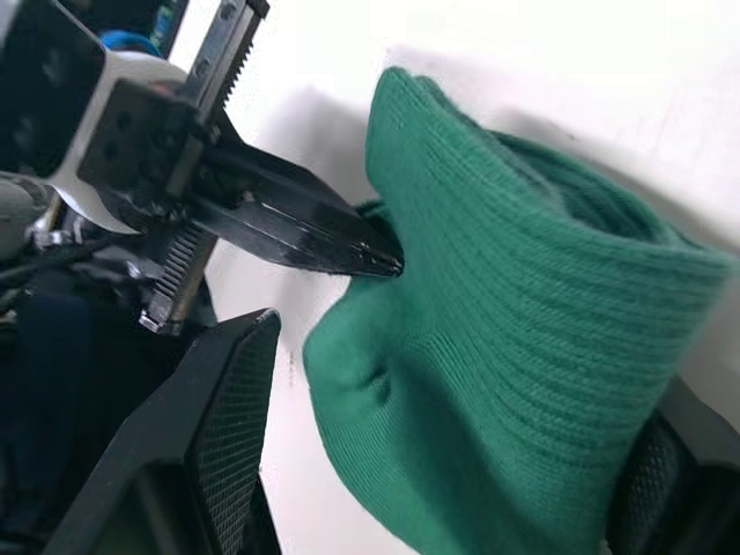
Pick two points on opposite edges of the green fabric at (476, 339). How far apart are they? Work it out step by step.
True span: about 9.0 cm
Edges: (387, 527), (565, 155)
Span in pixels = sqrt((565 - 387)^2 + (527 - 155)^2) = 412 px
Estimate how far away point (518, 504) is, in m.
0.072
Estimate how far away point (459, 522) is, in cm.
8.2
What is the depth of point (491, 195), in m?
0.067
